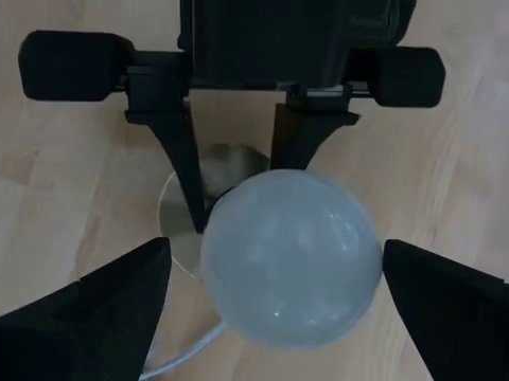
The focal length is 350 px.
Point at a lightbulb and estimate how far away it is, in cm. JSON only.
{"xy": [293, 249], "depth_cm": 10.4}
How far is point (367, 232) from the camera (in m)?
0.110
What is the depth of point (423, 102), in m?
0.161
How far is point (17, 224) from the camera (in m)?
0.226
